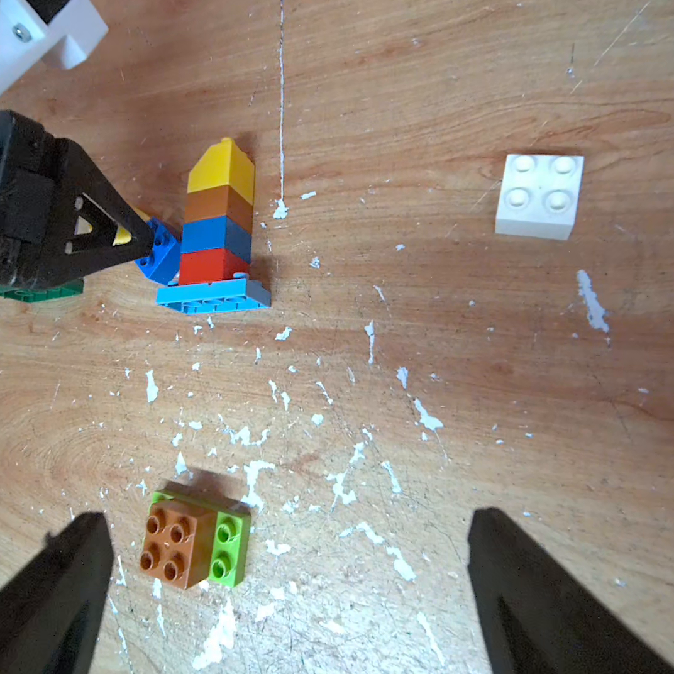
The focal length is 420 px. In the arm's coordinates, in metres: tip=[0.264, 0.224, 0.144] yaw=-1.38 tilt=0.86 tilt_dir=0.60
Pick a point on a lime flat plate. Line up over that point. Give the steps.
Lime flat plate: at (229, 546)
Spot straight below the gripper: (402, 481)
Error right in the picture: about -0.093 m
Error up in the picture: about -0.033 m
Picture right, in the arm's axes = (cos(yaw), sin(yaw)) = (cos(-1.38), sin(-1.38)) = (0.190, -0.982)
Picture up, in the arm's axes = (-sin(yaw), cos(yaw)) = (0.982, 0.190)
Move = error right * picture right + error up * picture up = -0.093 * (0.190, -0.982) + (-0.033) * (0.982, 0.190) = (-0.050, 0.085) m
Target = tip + move = (0.264, 0.224) + (-0.050, 0.085) = (0.214, 0.309) m
Distance to move = sqrt((-0.050)^2 + 0.085^2) = 0.099 m
Already lined up (within 0.02 m)? 0.099 >= 0.02, so no
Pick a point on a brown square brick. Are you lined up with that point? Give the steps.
Brown square brick: at (171, 546)
Spot straight below the gripper: (402, 481)
Error right in the picture: about -0.116 m
Error up in the picture: about -0.032 m
Picture right, in the arm's axes = (cos(yaw), sin(yaw)) = (cos(-1.38), sin(-1.38)) = (0.190, -0.982)
Picture up, in the arm's axes = (-sin(yaw), cos(yaw)) = (0.982, 0.190)
Move = error right * picture right + error up * picture up = -0.116 * (0.190, -0.982) + (-0.032) * (0.982, 0.190) = (-0.053, 0.108) m
Target = tip + move = (0.264, 0.224) + (-0.053, 0.108) = (0.211, 0.332) m
Distance to move = sqrt((-0.053)^2 + 0.108^2) = 0.120 m
Lined up (within 0.02 m)? 0.120 >= 0.02, so no
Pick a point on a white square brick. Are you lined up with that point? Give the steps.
White square brick: at (541, 195)
Spot straight below the gripper: (402, 481)
Error right in the picture: about 0.076 m
Error up in the picture: about 0.120 m
Picture right, in the arm's axes = (cos(yaw), sin(yaw)) = (cos(-1.38), sin(-1.38)) = (0.190, -0.982)
Picture up, in the arm's axes = (-sin(yaw), cos(yaw)) = (0.982, 0.190)
Move = error right * picture right + error up * picture up = 0.076 * (0.190, -0.982) + 0.120 * (0.982, 0.190) = (0.132, -0.052) m
Target = tip + move = (0.264, 0.224) + (0.132, -0.052) = (0.396, 0.172) m
Distance to move = sqrt(0.132^2 + (-0.052)^2) = 0.142 m
Lined up (within 0.02 m)? 0.142 >= 0.02, so no
